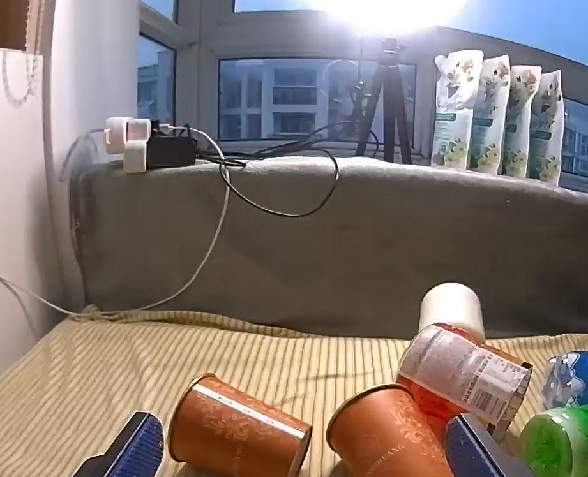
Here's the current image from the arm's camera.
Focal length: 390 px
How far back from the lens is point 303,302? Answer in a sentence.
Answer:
Seen from the camera, point 303,302 lies at a depth of 49.3 cm.
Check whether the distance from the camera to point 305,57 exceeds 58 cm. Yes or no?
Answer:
yes
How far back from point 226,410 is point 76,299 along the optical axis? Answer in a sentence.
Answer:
Compared with point 226,410, point 76,299 is farther from the lens by 29.7 cm.
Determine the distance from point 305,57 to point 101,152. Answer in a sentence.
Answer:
The distance from point 305,57 to point 101,152 is 77.6 cm.
